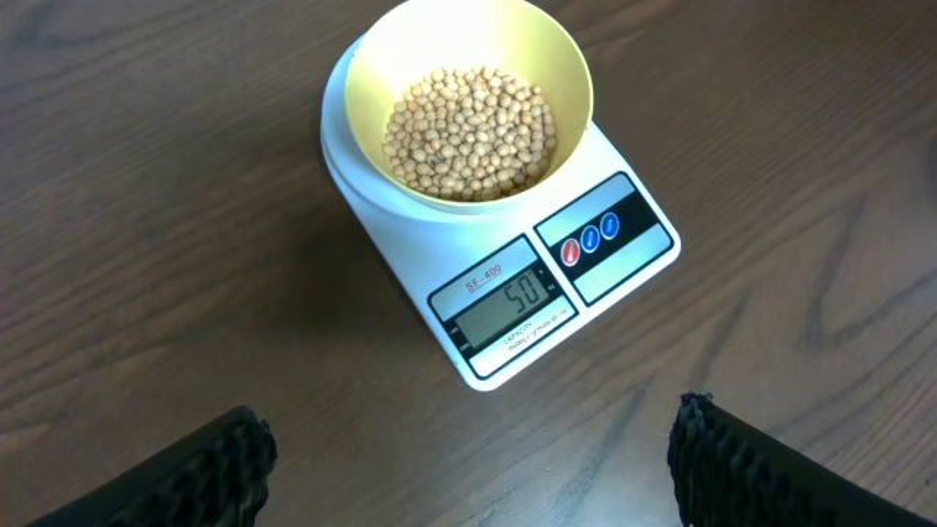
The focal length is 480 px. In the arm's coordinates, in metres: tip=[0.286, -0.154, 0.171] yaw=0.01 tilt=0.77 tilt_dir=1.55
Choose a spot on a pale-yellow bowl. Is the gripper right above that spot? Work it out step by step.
Pale-yellow bowl: pixel (437, 34)
Where the gripper would land: (460, 423)
Gap right in the picture ≈ -0.016 m
Gap up in the picture ≈ 0.202 m
Picture right, in the arm's axes = (cos(yaw), sin(yaw)) = (cos(0.01), sin(0.01)) = (1.000, 0.010)
Picture up, in the arm's axes = (-sin(yaw), cos(yaw)) = (-0.010, 1.000)
Move = gap right × picture right + gap up × picture up = -0.016 × (1.000, 0.010) + 0.202 × (-0.010, 1.000) = (-0.018, 0.202) m
Goal = tip + move = (0.286, -0.154) + (-0.018, 0.202) = (0.268, 0.048) m
Length of the move = √((-0.018)² + 0.202²) = 0.203 m
Lined up (within 0.02 m)? 0.203 ≥ 0.02, so no
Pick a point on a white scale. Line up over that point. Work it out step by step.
White scale: pixel (513, 273)
Where the gripper would land: (460, 423)
Gap right in the picture ≈ 0.029 m
Gap up in the picture ≈ 0.082 m
Picture right, in the arm's axes = (cos(yaw), sin(yaw)) = (cos(0.01), sin(0.01)) = (1.000, 0.010)
Picture up, in the arm's axes = (-sin(yaw), cos(yaw)) = (-0.010, 1.000)
Move = gap right × picture right + gap up × picture up = 0.029 × (1.000, 0.010) + 0.082 × (-0.010, 1.000) = (0.028, 0.082) m
Goal = tip + move = (0.286, -0.154) + (0.028, 0.082) = (0.314, -0.072) m
Length of the move = √(0.028² + 0.082²) = 0.087 m
Already lined up (within 0.02 m)? 0.087 ≥ 0.02, so no
